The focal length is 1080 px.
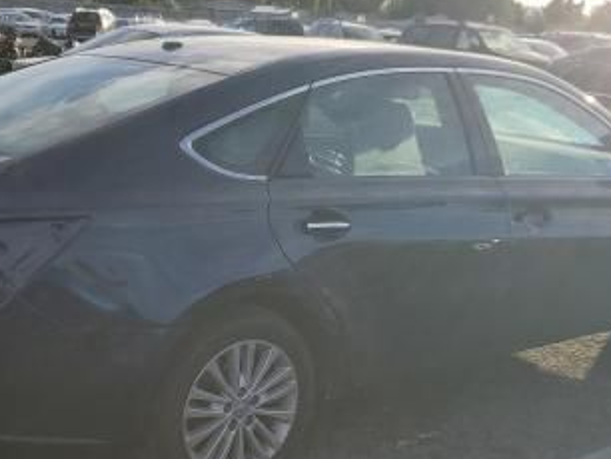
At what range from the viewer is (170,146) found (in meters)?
3.55

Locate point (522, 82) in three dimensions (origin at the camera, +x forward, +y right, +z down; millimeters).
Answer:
(4857, 946, -637)

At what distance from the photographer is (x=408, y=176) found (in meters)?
4.23

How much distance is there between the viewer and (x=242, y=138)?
3753 millimetres

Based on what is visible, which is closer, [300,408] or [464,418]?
[300,408]

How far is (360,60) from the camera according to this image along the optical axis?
4278mm

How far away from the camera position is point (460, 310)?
4.39m

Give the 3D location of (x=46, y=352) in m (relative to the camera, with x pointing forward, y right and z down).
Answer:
(3.18, -0.77, 0.37)

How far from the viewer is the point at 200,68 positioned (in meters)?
4.05

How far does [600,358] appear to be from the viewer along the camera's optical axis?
19.4ft

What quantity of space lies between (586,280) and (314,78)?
176 cm

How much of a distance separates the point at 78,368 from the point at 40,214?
0.48 m

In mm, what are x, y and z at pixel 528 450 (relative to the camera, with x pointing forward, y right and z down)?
(4561, 941, 933)

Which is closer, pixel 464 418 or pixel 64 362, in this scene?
pixel 64 362

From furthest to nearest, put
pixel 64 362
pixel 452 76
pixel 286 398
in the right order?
pixel 452 76 → pixel 286 398 → pixel 64 362

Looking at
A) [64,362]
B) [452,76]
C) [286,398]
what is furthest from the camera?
[452,76]

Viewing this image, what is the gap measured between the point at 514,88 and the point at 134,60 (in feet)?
5.43

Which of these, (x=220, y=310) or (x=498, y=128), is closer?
(x=220, y=310)

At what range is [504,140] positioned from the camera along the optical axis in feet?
15.2

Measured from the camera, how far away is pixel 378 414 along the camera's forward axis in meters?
4.84

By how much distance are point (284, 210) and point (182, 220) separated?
16.8 inches

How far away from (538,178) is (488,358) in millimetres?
801

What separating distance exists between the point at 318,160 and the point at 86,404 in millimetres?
1246
